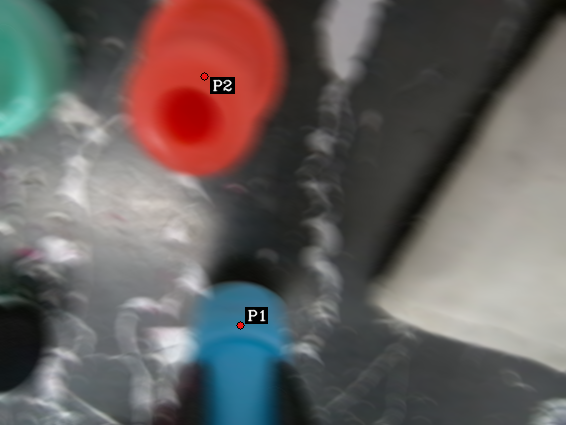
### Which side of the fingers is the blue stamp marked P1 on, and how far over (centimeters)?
0.2 cm to the left

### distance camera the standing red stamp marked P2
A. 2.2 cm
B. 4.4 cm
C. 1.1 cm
B.

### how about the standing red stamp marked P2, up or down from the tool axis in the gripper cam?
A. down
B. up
B.

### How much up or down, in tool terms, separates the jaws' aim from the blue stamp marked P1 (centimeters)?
1.5 cm up

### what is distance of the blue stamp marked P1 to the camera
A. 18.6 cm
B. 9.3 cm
B.

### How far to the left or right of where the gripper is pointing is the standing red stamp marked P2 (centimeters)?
0.6 cm to the left

